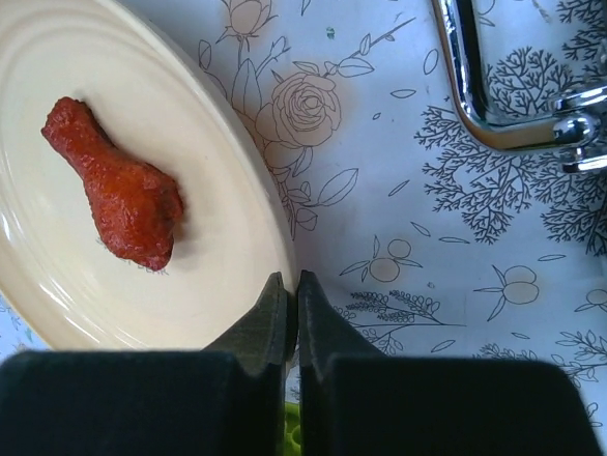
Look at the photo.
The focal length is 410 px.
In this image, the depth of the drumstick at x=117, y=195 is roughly 14.1 centimeters.
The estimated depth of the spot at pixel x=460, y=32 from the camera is 11.4 centimeters.
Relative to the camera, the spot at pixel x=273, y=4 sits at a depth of 13.6 centimeters.
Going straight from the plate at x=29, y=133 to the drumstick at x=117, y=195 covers 7.6 centimeters.
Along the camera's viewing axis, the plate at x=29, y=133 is 17.9 centimeters out.
